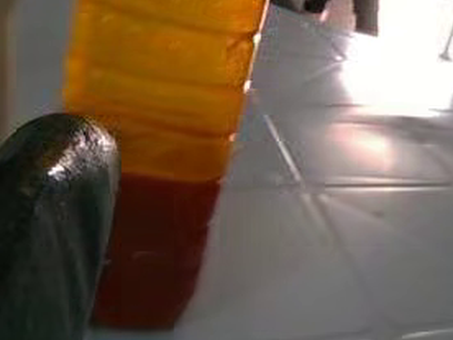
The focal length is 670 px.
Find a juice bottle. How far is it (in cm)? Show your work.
Location: (173, 17)
Edges: (75, 5), (259, 35)
Apparent span = √((259 - 75)² + (35 - 5)²) = 186 px
Physical span ≈ 5.5 cm
Depth = focal length · physical span / apparent span = 670 · 5.5 / 186 = 19.8 cm
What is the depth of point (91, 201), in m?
0.088
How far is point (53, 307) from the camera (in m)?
0.074
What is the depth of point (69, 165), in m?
0.082
